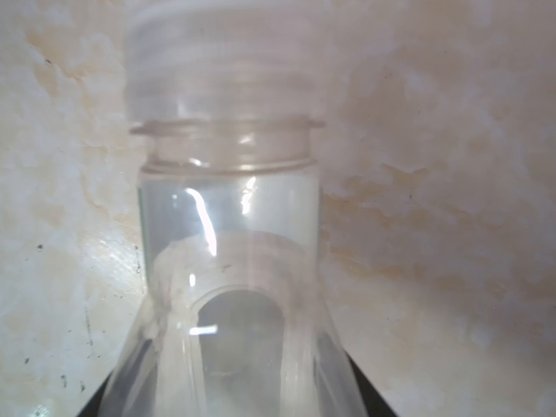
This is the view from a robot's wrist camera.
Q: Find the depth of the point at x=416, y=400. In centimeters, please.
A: ~19.8 centimeters
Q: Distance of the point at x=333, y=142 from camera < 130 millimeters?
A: No
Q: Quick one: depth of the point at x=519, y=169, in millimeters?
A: ~193 millimeters
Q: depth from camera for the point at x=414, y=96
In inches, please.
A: ~7.3 inches
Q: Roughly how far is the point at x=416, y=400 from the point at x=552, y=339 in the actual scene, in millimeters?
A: ~86 millimeters
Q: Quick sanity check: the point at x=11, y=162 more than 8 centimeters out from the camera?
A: Yes
